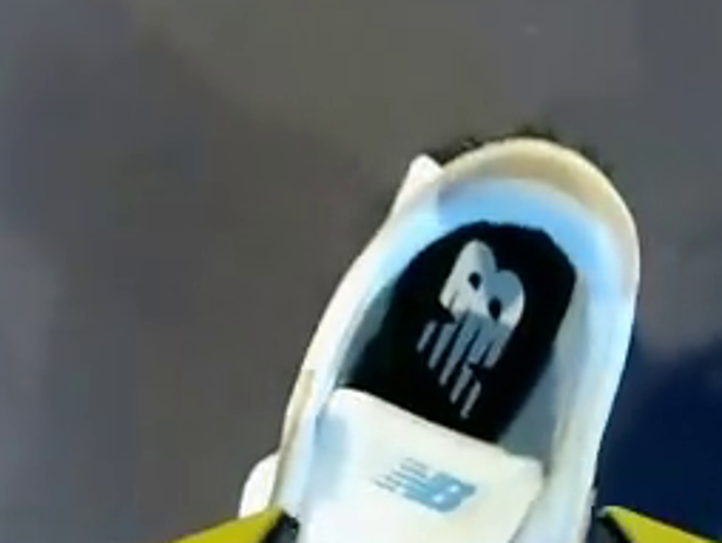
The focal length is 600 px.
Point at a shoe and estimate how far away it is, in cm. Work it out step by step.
Pixel: (430, 470)
Opposite edges: (284, 420), (590, 497)
Apparent size = √((590 − 284)² + (497 − 420)²) = 316 px
True size ≈ 9.0 cm
Distance from the camera = focal length × true size ÷ apparent size = 600 × 9.0 ÷ 316 = 17.1 cm
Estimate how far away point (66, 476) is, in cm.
25.7
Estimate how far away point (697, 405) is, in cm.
25.5
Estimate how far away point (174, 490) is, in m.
0.26
